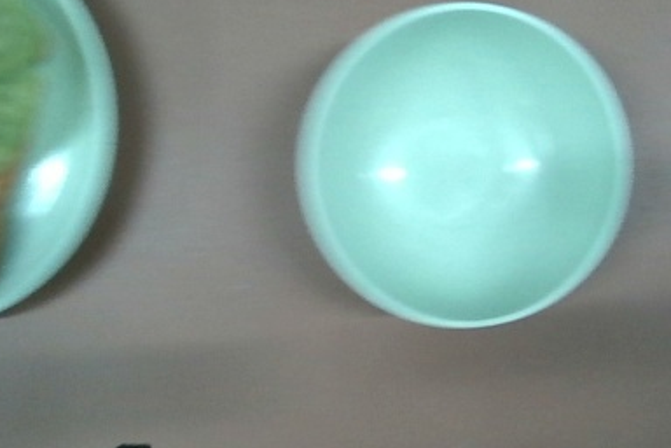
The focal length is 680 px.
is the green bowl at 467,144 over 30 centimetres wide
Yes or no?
No

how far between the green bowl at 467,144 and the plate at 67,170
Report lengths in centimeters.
19.1 centimetres

